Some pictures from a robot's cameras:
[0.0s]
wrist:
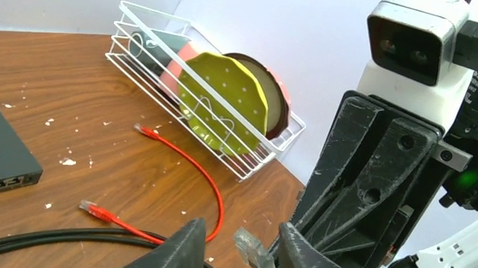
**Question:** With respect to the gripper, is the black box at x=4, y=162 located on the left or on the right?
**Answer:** left

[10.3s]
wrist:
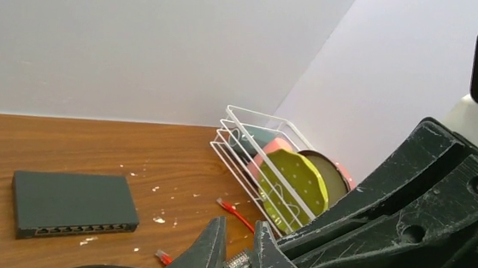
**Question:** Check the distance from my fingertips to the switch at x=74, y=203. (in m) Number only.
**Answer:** 0.423

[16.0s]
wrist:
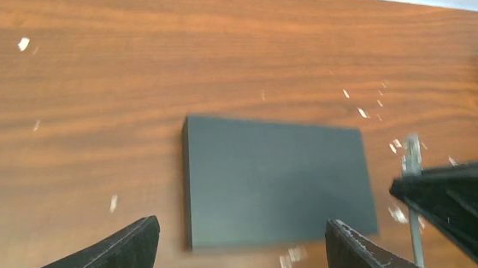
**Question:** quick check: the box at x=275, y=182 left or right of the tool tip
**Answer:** right

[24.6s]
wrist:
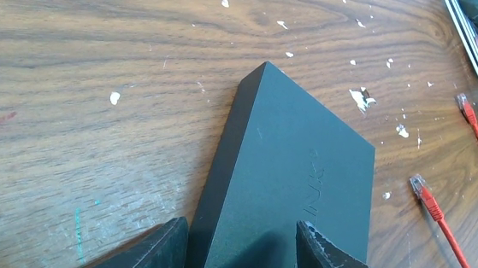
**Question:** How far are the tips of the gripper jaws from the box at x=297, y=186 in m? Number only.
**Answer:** 0.038

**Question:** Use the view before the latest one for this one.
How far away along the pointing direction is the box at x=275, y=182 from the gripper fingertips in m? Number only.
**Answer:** 0.085

